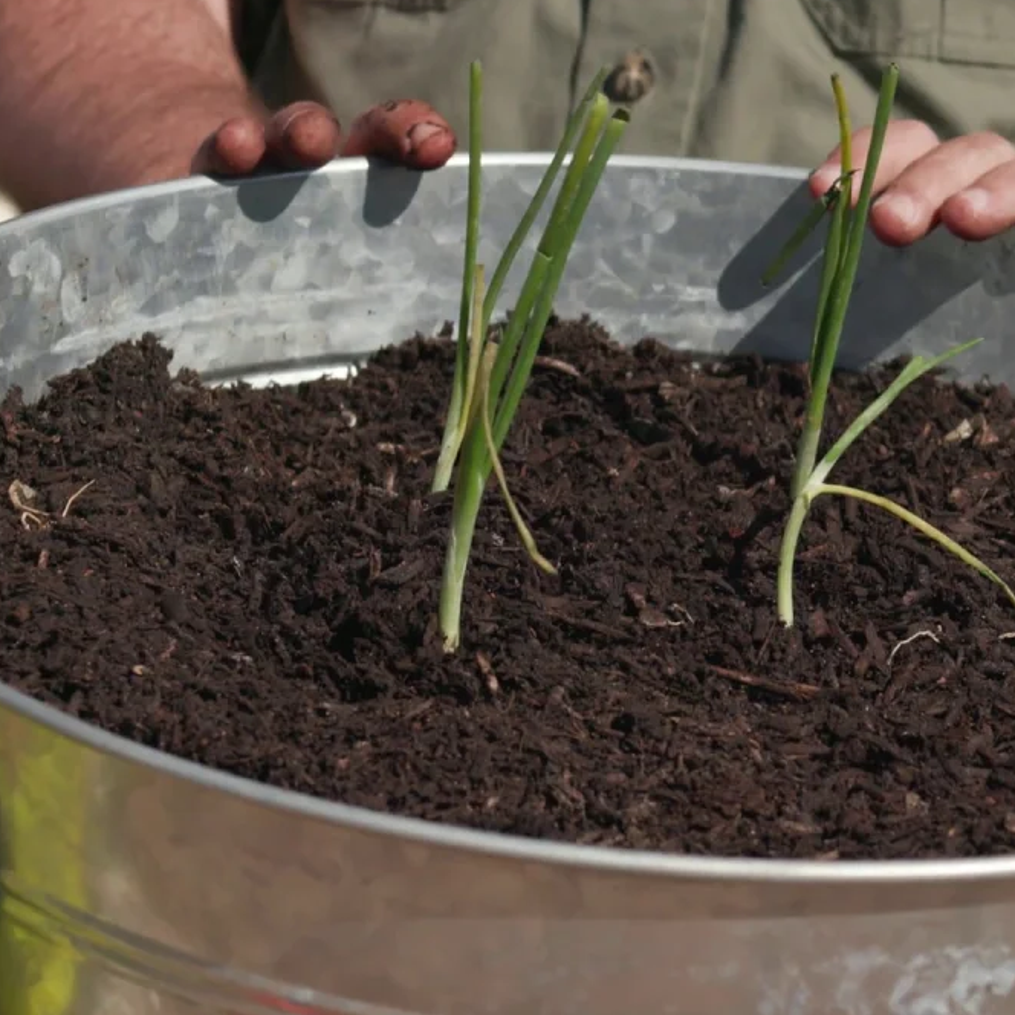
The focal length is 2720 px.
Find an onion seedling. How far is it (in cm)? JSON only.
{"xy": [514, 346], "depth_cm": 77.3}
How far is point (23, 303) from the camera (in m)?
0.888
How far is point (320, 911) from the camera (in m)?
0.605
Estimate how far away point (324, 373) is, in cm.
98.8
